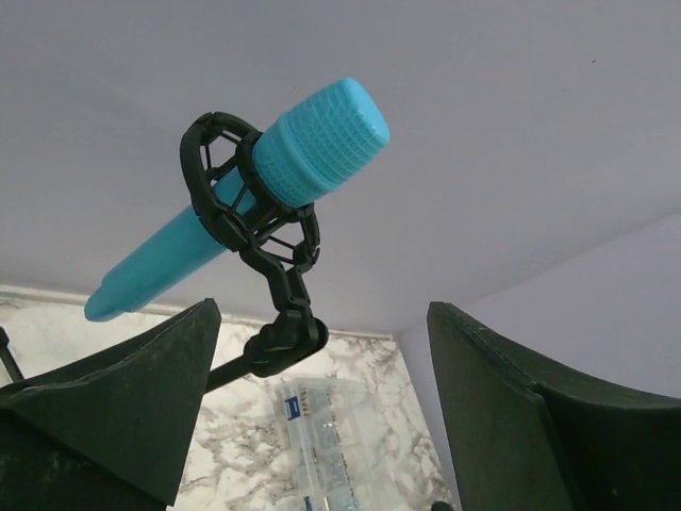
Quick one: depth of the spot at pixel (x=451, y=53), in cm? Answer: 28.5 cm or so.
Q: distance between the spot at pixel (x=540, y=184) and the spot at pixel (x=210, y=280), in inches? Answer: ~16.4 in
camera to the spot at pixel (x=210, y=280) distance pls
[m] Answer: About 0.477 m from the camera.
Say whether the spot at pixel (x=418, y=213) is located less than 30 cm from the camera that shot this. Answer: no
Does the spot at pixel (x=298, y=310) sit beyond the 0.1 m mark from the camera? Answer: yes
